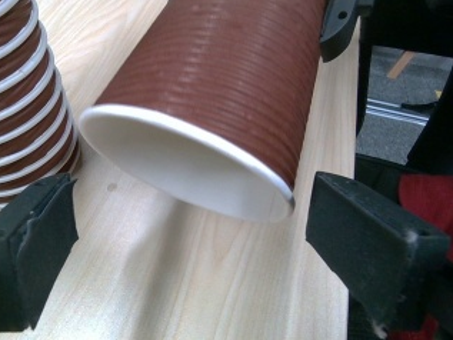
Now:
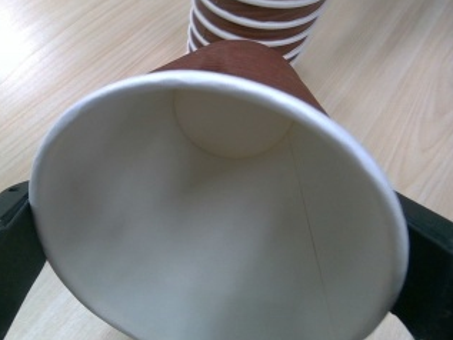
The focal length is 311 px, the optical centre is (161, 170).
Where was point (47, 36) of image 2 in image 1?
out of view
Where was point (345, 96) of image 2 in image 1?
hidden
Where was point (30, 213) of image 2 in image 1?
on the gripper
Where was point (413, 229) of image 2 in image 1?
on the gripper
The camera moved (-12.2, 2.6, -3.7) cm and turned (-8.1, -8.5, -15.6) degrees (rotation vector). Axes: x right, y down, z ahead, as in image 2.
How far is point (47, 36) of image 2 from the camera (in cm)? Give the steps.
Match in image 1: out of view, so can't triangulate
Depth by eye ≈ 27.5 cm
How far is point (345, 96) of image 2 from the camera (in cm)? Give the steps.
Match in image 1: hidden, so can't triangulate
Depth by eye ≈ 25.2 cm
